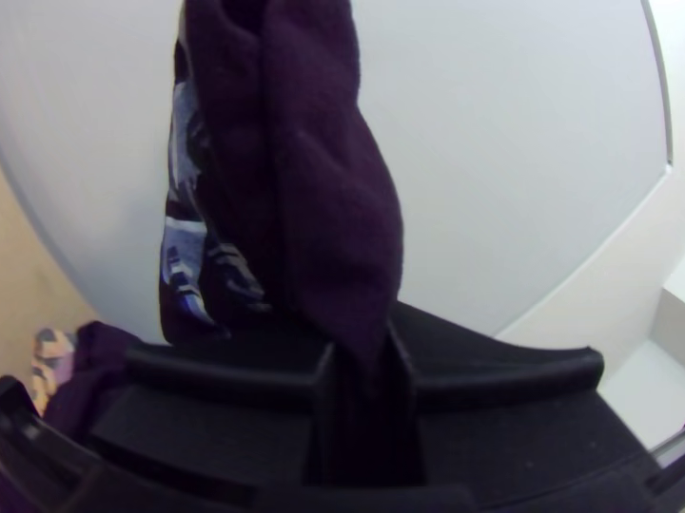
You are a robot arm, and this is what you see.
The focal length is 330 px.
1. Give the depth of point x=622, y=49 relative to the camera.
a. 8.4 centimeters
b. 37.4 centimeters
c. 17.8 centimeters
b.
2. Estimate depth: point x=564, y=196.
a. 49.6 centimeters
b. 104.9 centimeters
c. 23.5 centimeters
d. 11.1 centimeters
a.
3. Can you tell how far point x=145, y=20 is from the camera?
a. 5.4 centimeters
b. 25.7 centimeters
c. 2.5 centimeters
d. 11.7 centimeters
b.
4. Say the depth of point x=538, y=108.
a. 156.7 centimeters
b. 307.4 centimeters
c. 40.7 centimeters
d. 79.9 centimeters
c.
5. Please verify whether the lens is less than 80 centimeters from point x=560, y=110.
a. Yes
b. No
a.
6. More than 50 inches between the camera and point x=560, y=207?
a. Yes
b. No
b.
